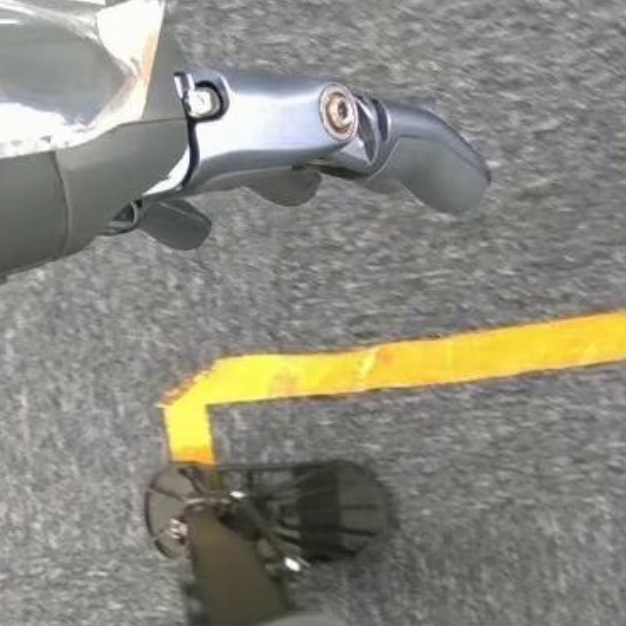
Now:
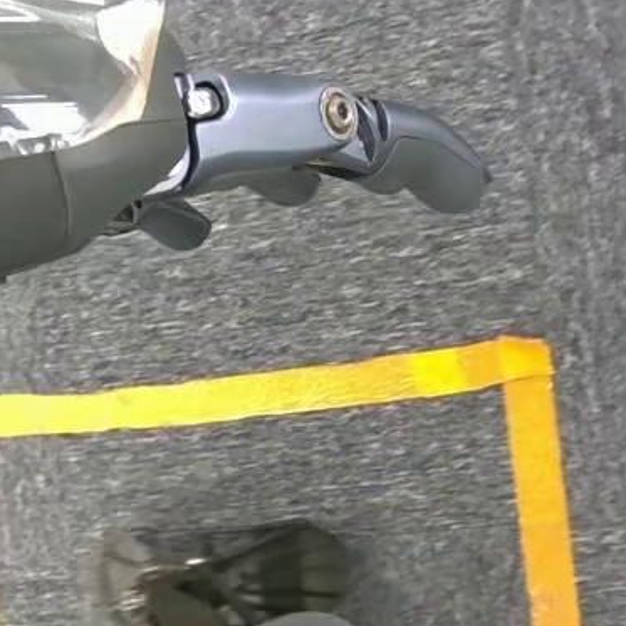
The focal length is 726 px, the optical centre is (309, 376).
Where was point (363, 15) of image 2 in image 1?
out of view
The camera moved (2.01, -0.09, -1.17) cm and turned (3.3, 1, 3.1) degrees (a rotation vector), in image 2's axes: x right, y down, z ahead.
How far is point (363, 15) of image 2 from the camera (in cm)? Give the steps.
Match in image 1: out of view, so can't triangulate
Estimated depth ≈ 37.1 cm
